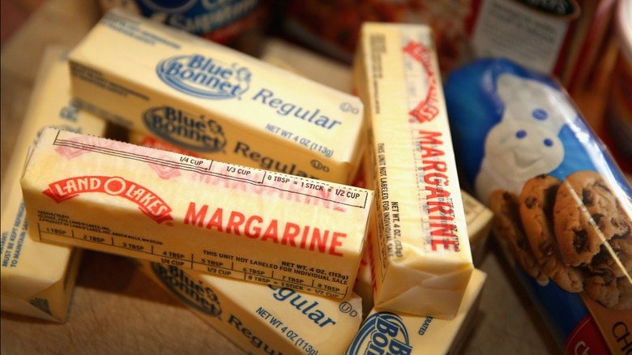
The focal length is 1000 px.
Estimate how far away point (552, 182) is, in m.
0.358
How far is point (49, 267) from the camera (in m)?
0.349
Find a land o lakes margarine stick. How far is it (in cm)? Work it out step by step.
Position in the image: (196, 211)
Endpoints: (23, 177), (361, 245)
Apparent span = √((361 - 23)² + (245 - 177)²) = 345 px
True span ≈ 11.7 cm
Distance from the camera = focal length · true span / apparent span = 1000 · 11.7 / 345 = 33.9 cm
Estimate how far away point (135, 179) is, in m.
0.340
